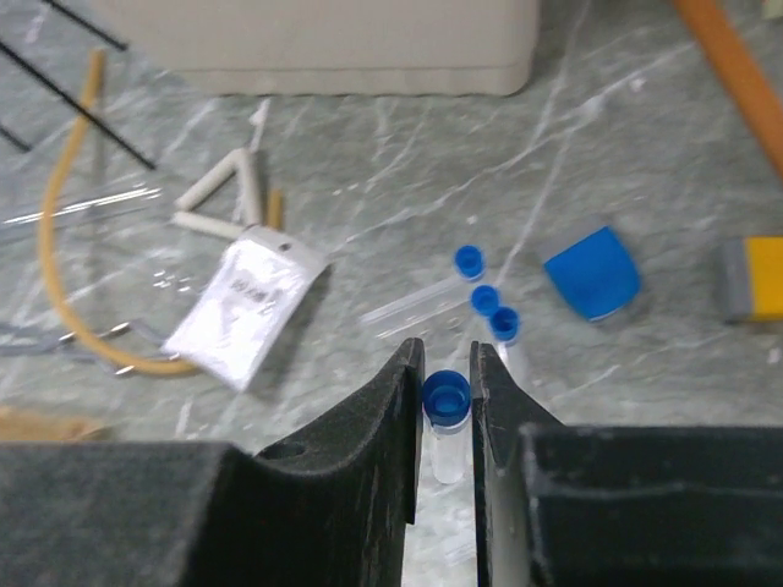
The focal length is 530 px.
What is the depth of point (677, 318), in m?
0.300
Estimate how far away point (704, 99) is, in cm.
33.6
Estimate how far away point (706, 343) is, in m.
0.294
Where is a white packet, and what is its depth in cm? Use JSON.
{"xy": [229, 330], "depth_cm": 31.3}
